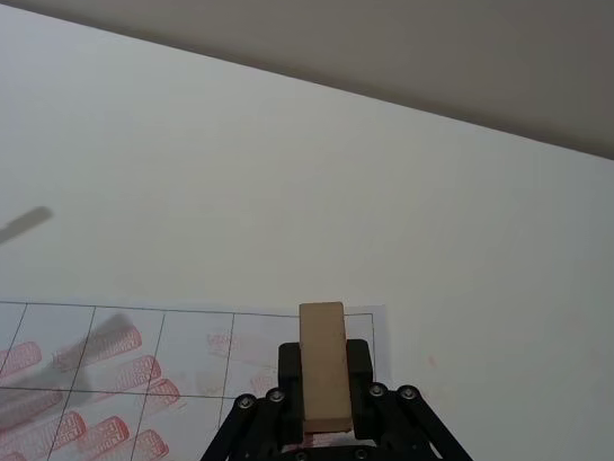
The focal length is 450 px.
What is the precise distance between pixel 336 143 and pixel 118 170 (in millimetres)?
126

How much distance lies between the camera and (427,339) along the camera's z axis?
0.664 ft

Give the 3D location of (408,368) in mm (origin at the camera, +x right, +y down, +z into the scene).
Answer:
(45, 61, 196)

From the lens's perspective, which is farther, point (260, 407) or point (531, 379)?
point (531, 379)

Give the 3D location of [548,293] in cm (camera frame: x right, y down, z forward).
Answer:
(11.8, 3.1, 21.4)

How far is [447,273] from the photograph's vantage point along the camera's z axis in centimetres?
22.0

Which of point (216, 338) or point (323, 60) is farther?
point (323, 60)

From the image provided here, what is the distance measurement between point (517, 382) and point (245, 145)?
18.9cm

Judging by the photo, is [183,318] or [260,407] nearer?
[260,407]

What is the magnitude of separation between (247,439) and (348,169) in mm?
162

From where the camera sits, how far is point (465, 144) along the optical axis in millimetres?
265

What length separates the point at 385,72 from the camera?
28.4cm

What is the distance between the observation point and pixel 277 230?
0.764 feet

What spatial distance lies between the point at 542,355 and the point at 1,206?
0.285 m

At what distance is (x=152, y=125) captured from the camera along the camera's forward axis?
271 millimetres

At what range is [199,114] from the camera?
27.7 cm

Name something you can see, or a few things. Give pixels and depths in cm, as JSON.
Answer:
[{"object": "stamp", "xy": [323, 366], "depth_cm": 16.2}]

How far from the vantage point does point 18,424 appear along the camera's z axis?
18.3cm
